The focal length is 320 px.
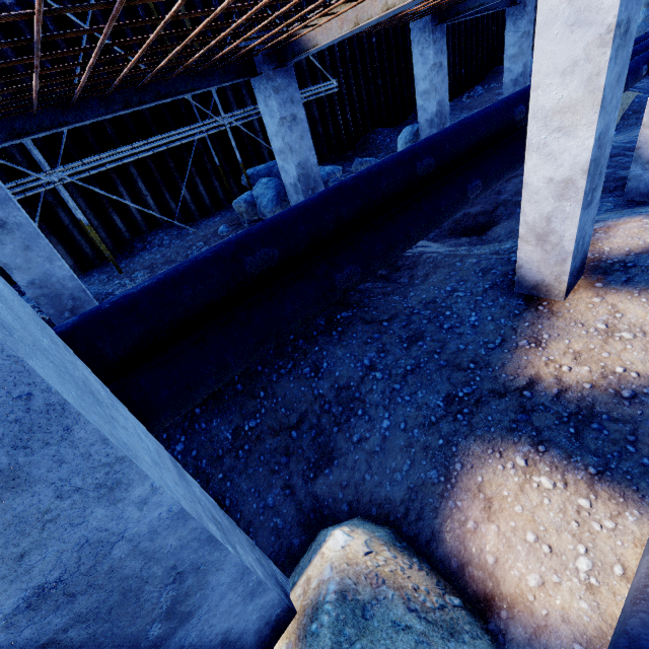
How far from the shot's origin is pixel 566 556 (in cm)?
252

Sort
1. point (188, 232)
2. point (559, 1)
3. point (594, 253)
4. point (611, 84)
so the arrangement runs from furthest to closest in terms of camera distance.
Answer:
point (188, 232), point (594, 253), point (611, 84), point (559, 1)

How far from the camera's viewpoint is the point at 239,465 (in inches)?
163

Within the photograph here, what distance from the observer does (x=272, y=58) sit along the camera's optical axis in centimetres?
575

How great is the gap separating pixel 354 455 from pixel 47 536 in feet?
10.2

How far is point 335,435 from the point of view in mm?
3982

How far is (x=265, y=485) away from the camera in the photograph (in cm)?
398

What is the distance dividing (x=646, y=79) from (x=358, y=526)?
22.9 m

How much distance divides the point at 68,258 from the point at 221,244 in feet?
22.9

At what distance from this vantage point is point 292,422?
4219mm

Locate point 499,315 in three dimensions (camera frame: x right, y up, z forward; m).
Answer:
(2.34, 0.12, 4.34)

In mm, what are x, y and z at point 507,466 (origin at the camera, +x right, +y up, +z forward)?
(1733, -1349, 3072)

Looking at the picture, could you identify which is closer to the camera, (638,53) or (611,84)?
(611,84)

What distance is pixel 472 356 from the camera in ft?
13.1

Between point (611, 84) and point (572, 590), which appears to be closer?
point (572, 590)

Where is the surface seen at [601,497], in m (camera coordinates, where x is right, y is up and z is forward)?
(2.30, -1.43, 2.69)

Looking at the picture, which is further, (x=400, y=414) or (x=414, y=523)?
(x=400, y=414)

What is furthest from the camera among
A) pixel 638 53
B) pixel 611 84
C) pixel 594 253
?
pixel 638 53

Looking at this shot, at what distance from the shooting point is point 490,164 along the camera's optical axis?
19.6 feet

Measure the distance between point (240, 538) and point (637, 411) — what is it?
142 inches

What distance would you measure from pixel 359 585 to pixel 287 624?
527mm

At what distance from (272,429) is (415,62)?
32.3 ft

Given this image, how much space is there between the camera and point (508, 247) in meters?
5.92
